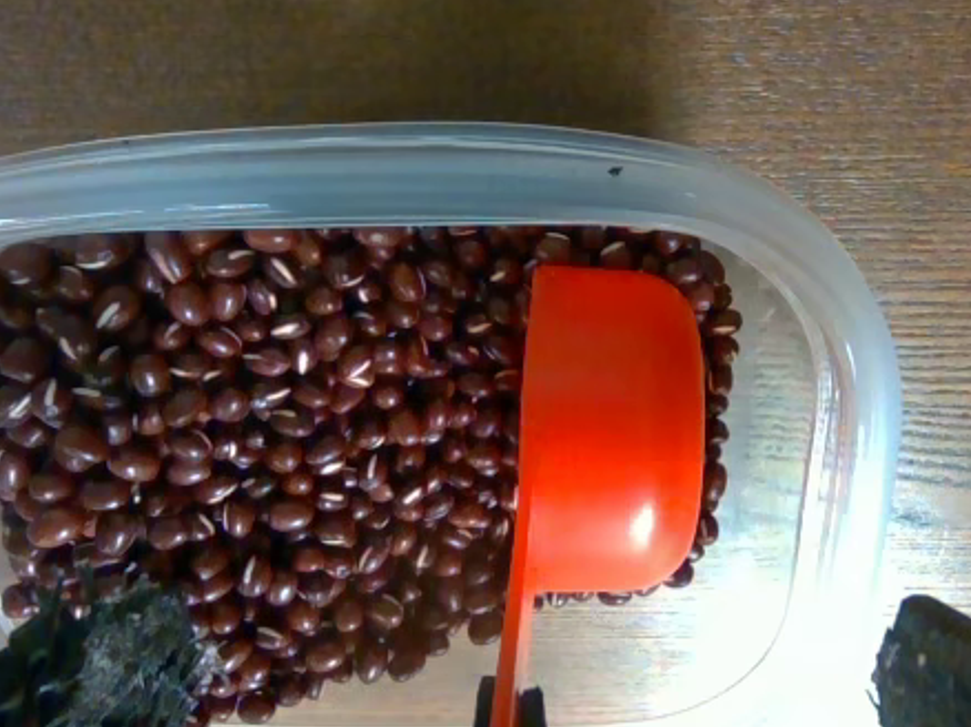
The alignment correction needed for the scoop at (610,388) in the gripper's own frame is 0.9 cm right and 2.2 cm up.
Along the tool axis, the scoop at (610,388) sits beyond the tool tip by 2.5 cm.
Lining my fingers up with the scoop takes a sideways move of 0.9 cm right.
